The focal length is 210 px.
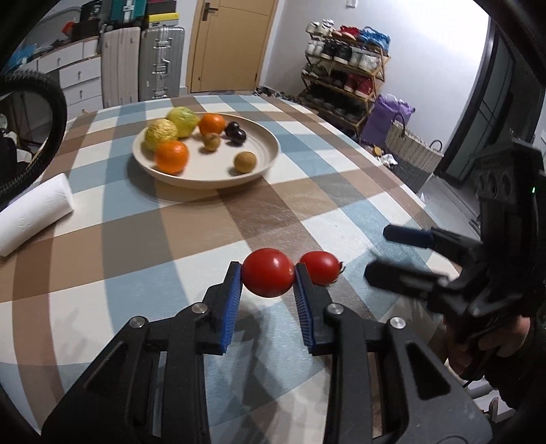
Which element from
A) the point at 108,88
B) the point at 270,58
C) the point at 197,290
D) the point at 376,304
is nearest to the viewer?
the point at 197,290

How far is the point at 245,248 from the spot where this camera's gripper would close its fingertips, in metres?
0.078

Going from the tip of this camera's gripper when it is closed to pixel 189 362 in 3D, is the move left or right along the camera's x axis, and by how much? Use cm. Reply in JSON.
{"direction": "left", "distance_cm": 2.3}

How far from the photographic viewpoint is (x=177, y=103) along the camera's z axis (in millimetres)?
460

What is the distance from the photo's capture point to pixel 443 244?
0.151 meters

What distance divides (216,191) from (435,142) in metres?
1.825

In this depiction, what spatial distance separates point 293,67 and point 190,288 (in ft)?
9.563

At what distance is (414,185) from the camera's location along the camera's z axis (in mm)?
1131

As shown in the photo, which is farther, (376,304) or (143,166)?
(143,166)

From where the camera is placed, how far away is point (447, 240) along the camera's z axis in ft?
0.484

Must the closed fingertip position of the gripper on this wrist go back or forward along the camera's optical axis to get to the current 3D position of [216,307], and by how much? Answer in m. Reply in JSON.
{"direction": "back", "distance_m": 0.051}

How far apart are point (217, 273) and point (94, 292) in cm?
12.0

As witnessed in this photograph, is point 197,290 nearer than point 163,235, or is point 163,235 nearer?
point 197,290

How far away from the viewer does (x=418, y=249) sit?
26.2cm

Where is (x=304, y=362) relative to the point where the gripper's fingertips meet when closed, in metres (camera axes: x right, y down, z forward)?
(0.030, 0.082, 0.006)

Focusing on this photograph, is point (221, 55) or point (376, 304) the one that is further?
point (221, 55)

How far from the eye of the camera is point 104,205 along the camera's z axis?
197 mm

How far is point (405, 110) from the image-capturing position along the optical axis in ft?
3.830

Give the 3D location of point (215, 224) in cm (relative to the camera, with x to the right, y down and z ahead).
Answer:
(-5.5, 0.9, 21.9)

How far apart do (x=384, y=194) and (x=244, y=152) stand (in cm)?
26.3

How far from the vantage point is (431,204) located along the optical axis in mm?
1518

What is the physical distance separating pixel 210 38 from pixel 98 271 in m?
2.876

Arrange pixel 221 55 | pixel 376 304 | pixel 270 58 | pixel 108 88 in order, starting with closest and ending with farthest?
pixel 376 304, pixel 108 88, pixel 221 55, pixel 270 58

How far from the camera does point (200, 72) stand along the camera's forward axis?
2.157m

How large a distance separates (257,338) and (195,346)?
0.341 ft

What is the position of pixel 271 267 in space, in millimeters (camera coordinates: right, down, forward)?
(2, 28, 111)

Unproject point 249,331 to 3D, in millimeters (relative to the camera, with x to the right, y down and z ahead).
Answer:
(-14, 92, 148)
